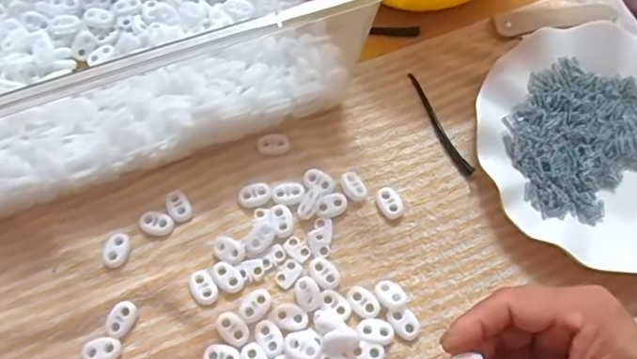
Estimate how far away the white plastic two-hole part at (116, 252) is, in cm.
34.7
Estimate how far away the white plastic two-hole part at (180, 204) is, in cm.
36.0
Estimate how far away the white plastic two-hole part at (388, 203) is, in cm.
36.1
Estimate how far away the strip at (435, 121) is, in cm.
38.6
